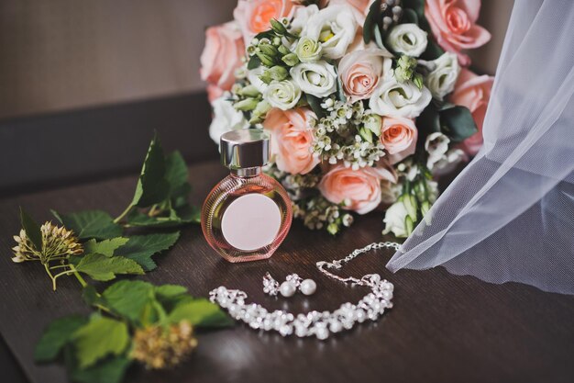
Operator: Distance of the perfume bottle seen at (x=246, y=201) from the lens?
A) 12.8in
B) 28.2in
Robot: B)
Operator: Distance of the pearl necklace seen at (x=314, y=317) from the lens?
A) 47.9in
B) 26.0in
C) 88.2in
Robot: B)
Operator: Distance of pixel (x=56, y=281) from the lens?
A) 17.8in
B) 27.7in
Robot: B)
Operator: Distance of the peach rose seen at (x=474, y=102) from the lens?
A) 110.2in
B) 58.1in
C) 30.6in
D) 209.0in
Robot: C)
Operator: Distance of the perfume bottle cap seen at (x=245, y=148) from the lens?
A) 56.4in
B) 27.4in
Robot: B)
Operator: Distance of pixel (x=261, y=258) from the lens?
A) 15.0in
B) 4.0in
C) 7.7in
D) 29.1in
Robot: D)
